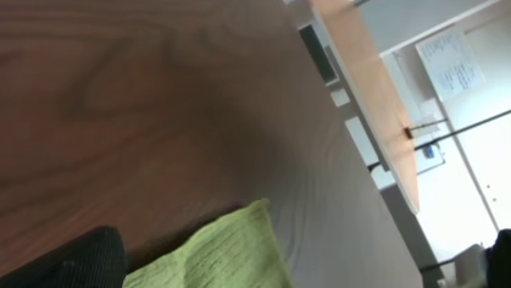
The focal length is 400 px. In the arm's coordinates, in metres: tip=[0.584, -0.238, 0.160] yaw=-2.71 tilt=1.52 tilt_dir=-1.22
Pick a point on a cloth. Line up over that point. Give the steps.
Cloth: pixel (217, 284)
Spot straight below the gripper: below the image
Offset right in the image: about 0.138 m
Offset up in the image: about 0.127 m
Image right, in the arm's axes = (cos(yaw), sin(yaw)) = (cos(-2.71), sin(-2.71)) = (-0.908, -0.418)
Image up, in the arm's axes = (-sin(yaw), cos(yaw)) = (0.418, -0.908)
Move = offset right * image right + offset up * image up = 0.138 * (-0.908, -0.418) + 0.127 * (0.418, -0.908) = (-0.072, -0.173) m
New position = tip + move = (0.584, -0.238) + (-0.072, -0.173) = (0.512, -0.411) m
Distance to move = sqrt((-0.072)^2 + (-0.173)^2) = 0.187 m
Already lined up (within 0.02 m)? 0.187 >= 0.02, so no
